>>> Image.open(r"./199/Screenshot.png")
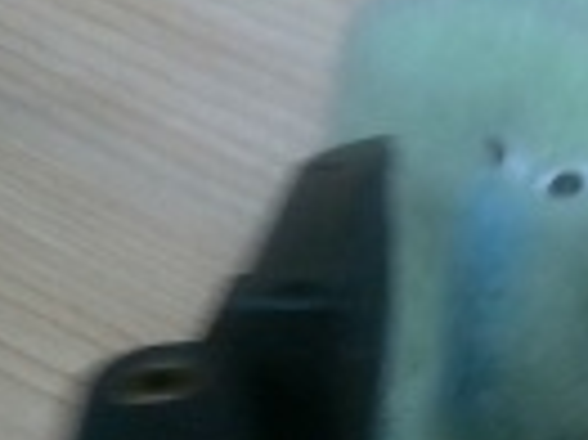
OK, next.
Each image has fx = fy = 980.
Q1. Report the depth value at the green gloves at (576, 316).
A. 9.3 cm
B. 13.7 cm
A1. A. 9.3 cm

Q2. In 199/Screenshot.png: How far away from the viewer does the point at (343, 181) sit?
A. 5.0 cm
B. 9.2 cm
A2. B. 9.2 cm

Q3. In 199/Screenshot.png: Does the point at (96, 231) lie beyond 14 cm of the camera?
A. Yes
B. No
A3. A. Yes

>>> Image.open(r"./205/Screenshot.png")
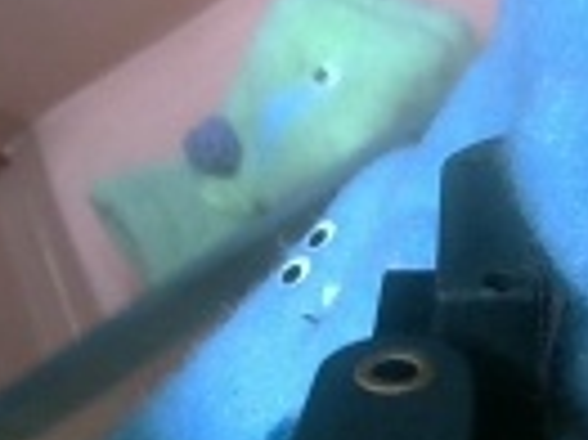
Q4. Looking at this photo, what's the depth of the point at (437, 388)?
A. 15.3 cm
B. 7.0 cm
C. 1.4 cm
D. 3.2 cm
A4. B. 7.0 cm

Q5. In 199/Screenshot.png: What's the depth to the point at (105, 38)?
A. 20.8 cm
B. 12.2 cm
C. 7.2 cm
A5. A. 20.8 cm

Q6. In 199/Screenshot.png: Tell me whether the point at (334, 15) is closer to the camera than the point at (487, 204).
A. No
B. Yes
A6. A. No

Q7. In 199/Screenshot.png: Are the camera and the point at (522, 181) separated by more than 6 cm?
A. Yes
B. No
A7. A. Yes

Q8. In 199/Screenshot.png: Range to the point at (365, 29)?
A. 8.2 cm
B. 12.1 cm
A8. B. 12.1 cm

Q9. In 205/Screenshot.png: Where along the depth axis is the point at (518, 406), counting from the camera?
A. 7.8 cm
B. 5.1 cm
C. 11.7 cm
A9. A. 7.8 cm

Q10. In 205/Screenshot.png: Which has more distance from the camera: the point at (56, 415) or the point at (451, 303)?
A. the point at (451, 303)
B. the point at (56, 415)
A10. B. the point at (56, 415)

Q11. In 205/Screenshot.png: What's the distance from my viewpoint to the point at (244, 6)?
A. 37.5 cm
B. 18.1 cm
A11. A. 37.5 cm

